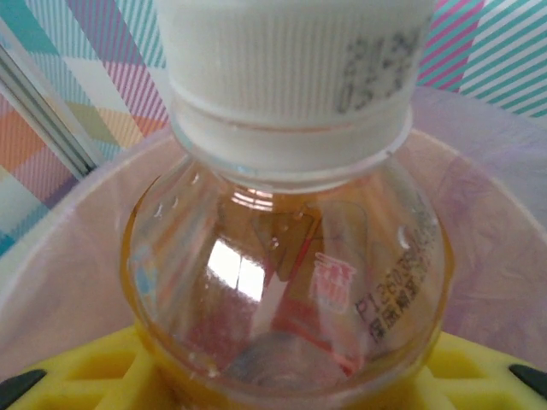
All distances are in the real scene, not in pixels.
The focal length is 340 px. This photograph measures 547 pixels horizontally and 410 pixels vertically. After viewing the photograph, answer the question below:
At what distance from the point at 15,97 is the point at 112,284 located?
572 millimetres

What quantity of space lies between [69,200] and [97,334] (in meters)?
0.087

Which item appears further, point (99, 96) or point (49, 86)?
point (49, 86)

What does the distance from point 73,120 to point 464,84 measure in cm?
64.5

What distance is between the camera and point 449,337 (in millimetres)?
74

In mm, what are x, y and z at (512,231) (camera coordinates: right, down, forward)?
(112, 12, 154)

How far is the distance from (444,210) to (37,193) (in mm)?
763

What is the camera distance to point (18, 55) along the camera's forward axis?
543mm

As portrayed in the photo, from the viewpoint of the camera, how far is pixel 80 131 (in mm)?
653

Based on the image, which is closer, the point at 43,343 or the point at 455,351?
the point at 455,351

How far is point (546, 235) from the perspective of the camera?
0.451 ft

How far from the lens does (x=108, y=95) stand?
0.507 meters

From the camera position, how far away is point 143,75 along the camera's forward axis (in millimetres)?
431

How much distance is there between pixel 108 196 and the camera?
0.701 feet

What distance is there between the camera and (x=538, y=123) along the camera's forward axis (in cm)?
24.8

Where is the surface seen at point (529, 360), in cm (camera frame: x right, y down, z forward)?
(10.4, 6.2, 13.3)

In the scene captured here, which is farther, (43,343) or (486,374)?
(43,343)

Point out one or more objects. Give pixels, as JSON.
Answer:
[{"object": "amber bottle", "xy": [291, 283]}]
